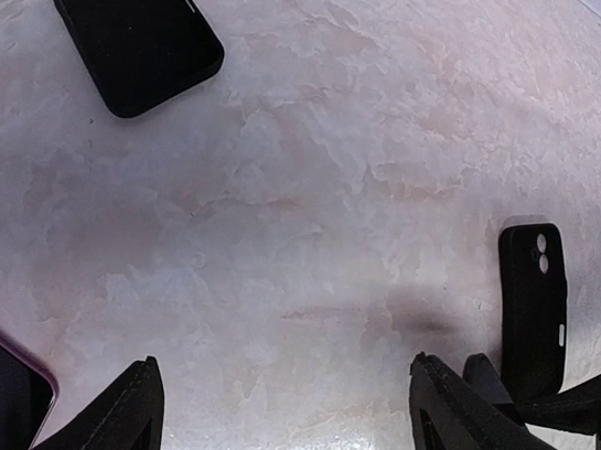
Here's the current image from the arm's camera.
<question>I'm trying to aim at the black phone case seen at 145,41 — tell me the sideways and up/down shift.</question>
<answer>Left: 81 mm; up: 72 mm</answer>
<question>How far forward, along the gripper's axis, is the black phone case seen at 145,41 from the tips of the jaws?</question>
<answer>Approx. 166 mm</answer>
